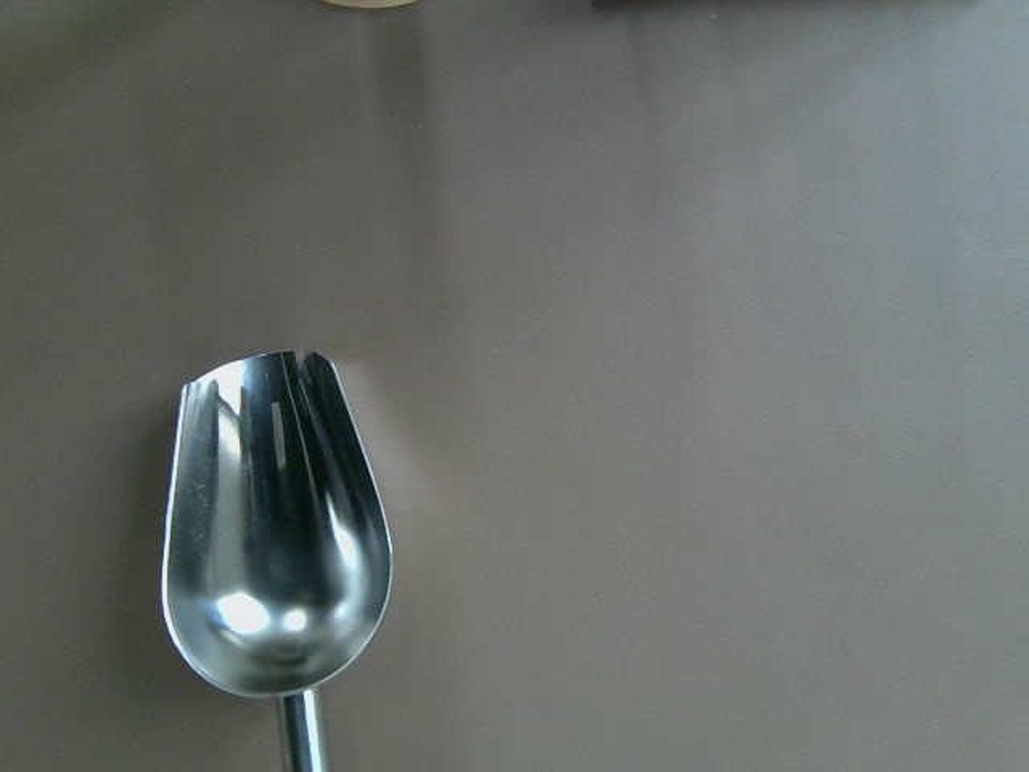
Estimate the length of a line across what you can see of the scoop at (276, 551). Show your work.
Physical span ≈ 14.7 cm
Edges: (276, 353), (276, 697)
Apparent span = 697 - 353 = 344 px
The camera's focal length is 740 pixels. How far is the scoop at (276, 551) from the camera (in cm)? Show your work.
Depth = focal length * physical span / apparent span = 740 * 14.7 / 344 = 31.6 cm
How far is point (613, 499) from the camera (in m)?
0.341
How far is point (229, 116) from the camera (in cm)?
35.3
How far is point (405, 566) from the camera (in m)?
0.343
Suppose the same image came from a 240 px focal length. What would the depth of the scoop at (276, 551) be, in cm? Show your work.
Depth = focal length * physical span / apparent span = 240 * 14.7 / 344 = 10.3 cm
